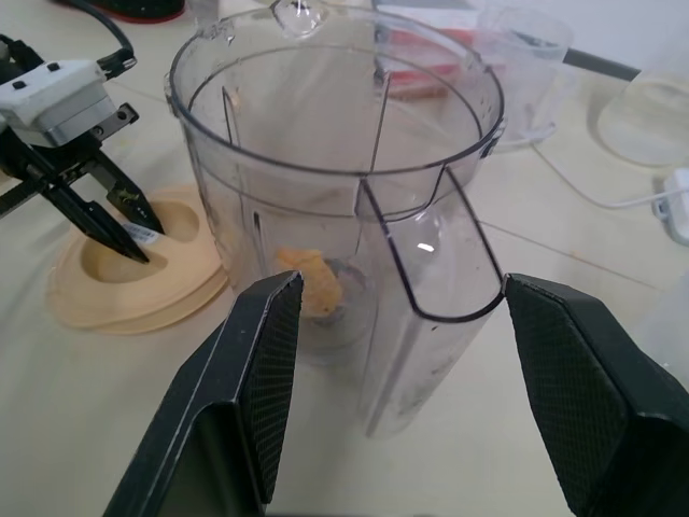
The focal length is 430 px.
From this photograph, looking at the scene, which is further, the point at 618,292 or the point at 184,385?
the point at 618,292

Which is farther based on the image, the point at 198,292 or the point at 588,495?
the point at 198,292

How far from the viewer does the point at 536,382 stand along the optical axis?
83mm

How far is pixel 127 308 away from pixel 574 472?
280mm

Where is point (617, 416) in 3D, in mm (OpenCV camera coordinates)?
(38, 22, 57)

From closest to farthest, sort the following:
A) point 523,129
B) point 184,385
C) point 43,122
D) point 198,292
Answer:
point 184,385 → point 43,122 → point 198,292 → point 523,129

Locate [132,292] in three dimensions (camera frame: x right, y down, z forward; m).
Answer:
(-0.141, 0.024, 0.286)

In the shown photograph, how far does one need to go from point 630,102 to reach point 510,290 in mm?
506

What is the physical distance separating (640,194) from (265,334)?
50.4 cm

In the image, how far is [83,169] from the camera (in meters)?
0.269

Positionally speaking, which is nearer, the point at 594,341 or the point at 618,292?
the point at 594,341

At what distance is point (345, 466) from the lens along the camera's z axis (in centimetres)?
24.2

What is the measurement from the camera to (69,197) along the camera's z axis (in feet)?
0.862

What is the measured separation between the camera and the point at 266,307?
2.91 inches

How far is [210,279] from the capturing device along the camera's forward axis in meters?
0.303

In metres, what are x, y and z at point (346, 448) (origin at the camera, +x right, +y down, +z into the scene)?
(0.003, 0.112, 0.247)

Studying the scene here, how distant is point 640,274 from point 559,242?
0.072 meters

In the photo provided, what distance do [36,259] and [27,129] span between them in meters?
0.127

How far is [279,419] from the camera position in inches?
2.91

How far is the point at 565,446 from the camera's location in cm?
7.1

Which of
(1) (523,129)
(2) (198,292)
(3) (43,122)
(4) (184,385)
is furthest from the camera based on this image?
(1) (523,129)

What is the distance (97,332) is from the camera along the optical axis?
273 millimetres

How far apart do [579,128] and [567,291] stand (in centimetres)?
51.8
